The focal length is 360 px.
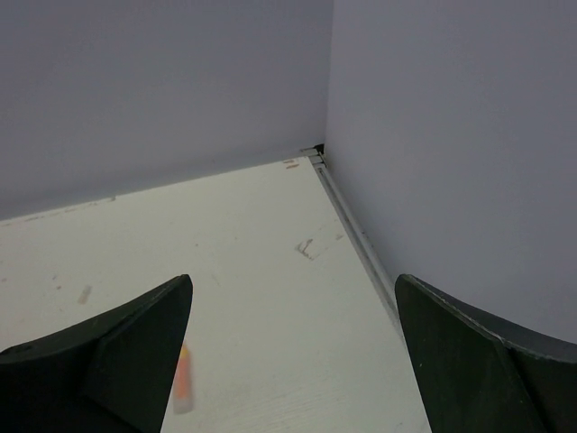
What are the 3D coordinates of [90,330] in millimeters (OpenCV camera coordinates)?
(-49, 26, 84)

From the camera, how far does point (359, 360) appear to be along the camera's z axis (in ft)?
1.769

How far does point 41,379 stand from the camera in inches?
2.41

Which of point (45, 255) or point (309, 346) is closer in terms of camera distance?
point (309, 346)

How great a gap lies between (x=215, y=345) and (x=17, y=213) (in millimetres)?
543

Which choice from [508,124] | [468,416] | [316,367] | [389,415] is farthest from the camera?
[316,367]

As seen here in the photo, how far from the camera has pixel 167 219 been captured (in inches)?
28.46

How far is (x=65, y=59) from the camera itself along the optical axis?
583 mm

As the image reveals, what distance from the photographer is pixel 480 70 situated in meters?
0.357

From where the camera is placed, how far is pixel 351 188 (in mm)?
777

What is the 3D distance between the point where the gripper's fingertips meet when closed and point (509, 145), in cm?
29.9

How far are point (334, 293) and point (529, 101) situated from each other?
40.5 cm

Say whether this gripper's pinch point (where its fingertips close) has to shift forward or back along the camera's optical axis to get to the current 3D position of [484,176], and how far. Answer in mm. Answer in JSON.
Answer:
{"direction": "forward", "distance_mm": 233}

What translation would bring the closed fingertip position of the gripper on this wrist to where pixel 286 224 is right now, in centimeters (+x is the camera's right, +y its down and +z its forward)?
(-1.8, -1.4, 56.5)

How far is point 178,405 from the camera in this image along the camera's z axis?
497mm

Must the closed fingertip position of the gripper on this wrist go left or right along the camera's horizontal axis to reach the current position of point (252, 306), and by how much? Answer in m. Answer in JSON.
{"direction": "left", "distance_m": 0.071}

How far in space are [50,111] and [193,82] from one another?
0.261 m

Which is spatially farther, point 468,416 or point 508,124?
point 508,124

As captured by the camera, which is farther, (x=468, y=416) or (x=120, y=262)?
(x=120, y=262)

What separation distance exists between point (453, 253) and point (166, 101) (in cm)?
58.1

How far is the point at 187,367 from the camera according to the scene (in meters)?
0.532

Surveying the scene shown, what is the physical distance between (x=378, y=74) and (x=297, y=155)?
13.51 inches

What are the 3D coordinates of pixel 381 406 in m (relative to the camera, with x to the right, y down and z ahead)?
(0.122, 0.260, 0.497)

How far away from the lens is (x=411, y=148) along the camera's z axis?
1.682ft

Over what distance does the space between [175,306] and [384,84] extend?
0.519 meters

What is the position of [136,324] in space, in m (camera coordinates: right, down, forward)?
(-0.043, 0.028, 0.096)

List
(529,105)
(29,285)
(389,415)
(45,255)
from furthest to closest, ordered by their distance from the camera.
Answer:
(45,255), (29,285), (389,415), (529,105)
